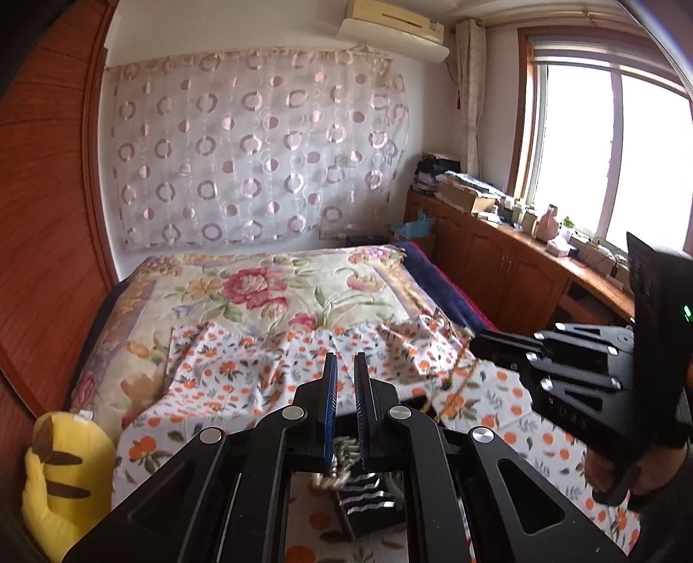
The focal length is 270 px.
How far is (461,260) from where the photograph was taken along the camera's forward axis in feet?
5.535

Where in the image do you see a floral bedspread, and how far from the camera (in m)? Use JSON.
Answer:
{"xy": [259, 285], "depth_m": 1.038}

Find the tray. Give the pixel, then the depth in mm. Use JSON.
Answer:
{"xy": [368, 515], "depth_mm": 171}

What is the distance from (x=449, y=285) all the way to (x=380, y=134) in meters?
1.354

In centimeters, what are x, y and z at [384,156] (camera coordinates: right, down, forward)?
(30.3, -108.2, 187.6)

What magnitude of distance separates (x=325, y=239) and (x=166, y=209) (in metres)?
1.285

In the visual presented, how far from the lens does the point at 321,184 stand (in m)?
1.873

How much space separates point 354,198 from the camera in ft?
6.548

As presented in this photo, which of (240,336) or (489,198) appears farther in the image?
(489,198)

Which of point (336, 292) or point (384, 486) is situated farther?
point (336, 292)

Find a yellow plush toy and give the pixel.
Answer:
(65, 472)

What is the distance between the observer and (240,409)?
54.2cm

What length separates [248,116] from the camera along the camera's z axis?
1.426 meters

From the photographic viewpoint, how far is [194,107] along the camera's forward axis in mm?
1242

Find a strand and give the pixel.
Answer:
(463,384)

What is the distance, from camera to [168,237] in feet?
5.379

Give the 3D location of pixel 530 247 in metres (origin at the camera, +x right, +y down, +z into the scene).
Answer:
(0.978, -0.251, 1.156)

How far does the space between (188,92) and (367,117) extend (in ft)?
4.349

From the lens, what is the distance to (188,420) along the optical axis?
0.262 m

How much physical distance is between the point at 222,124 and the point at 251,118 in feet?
0.669

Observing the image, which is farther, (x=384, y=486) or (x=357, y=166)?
(x=357, y=166)
